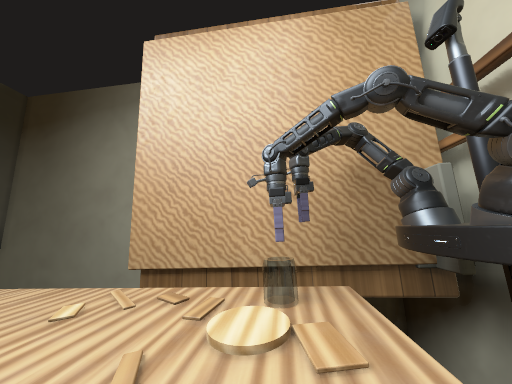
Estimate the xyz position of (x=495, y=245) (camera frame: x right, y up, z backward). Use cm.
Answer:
(49.5, -11.1, -40.9)

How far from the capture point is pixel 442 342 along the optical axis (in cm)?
120.9

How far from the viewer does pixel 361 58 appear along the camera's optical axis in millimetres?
1151

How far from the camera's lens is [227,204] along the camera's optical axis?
1.10 metres

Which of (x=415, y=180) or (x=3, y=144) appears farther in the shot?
(x=3, y=144)

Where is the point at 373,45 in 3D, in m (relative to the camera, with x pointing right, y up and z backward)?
(0.686, 0.855, -1.156)

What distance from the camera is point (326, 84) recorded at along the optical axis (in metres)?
1.15

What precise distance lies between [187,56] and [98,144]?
1.59m

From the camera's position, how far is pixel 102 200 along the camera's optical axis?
2.05 m

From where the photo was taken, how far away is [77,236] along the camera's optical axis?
79.31 inches

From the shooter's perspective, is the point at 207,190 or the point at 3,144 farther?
the point at 3,144

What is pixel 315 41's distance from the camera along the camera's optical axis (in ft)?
3.95

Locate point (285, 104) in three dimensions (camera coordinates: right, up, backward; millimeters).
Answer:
(172, 512, -1158)

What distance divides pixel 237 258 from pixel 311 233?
40.7 cm

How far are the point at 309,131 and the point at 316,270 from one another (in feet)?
2.44

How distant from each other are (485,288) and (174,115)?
186.5 centimetres

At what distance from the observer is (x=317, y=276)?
1.01 meters

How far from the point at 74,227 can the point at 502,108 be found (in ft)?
9.59

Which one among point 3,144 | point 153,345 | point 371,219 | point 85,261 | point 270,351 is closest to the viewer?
point 270,351

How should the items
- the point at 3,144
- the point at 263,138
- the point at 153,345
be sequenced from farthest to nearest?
the point at 3,144
the point at 263,138
the point at 153,345

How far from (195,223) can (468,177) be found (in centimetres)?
141.7

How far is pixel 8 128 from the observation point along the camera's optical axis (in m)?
2.21

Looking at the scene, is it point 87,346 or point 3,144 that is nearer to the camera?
point 87,346
